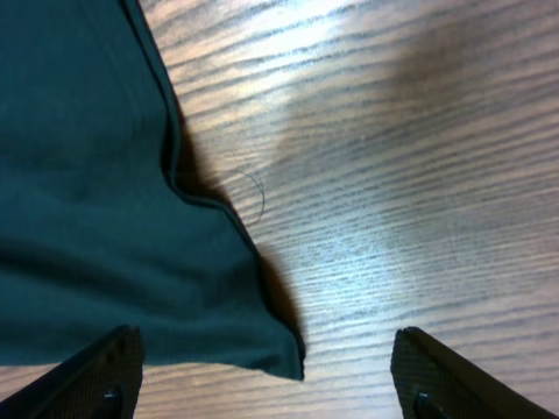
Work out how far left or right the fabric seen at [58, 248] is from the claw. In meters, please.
0.124 to the left

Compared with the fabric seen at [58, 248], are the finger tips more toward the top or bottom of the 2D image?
bottom

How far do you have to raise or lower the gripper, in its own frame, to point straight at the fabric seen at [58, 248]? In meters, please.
0.043 down

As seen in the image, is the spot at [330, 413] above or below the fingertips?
below

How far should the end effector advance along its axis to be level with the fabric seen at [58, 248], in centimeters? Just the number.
11.9

